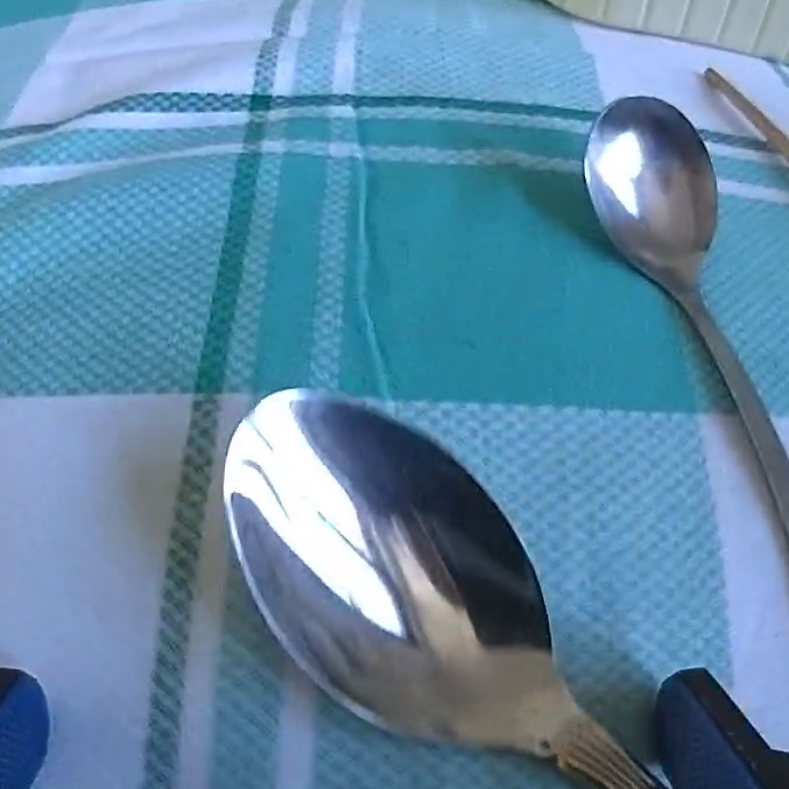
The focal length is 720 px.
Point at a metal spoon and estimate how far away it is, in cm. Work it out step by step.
Location: (384, 565)
Opposite edges: (380, 726), (541, 595)
Span in pixels = √((541 - 380)² + (726 - 595)²) = 208 px
Physical span ≈ 3.4 cm
Distance from the camera = focal length × physical span / span in pixels = 720 × 3.4 / 208 = 11.8 cm
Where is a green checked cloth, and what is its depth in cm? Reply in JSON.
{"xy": [215, 107], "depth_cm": 18.2}
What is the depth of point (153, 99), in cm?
18.5
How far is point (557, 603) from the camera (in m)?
0.121
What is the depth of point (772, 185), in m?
0.171
